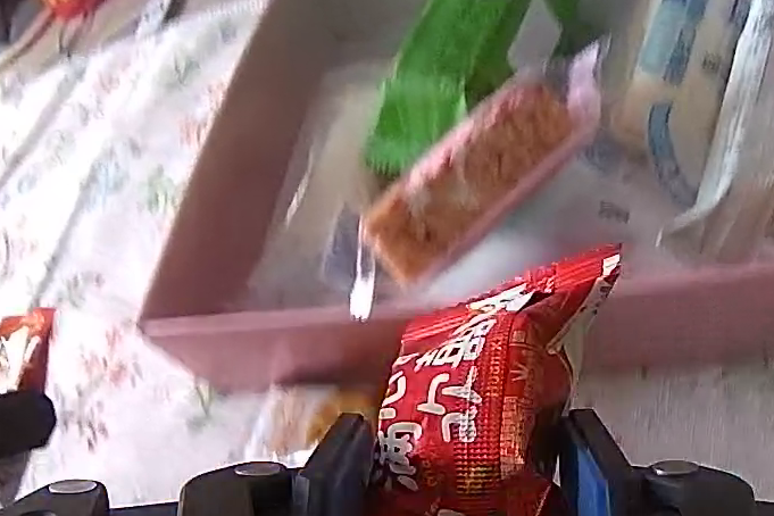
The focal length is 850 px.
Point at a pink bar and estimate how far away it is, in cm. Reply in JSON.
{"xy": [481, 183], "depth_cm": 24.7}
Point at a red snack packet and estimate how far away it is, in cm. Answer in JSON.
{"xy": [488, 421], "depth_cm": 12.6}
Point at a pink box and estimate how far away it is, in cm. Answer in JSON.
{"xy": [696, 313], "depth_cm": 21.5}
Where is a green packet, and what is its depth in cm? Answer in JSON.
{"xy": [457, 47], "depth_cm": 29.0}
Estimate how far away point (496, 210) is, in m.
0.25
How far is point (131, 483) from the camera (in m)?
0.29
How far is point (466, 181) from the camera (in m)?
0.25
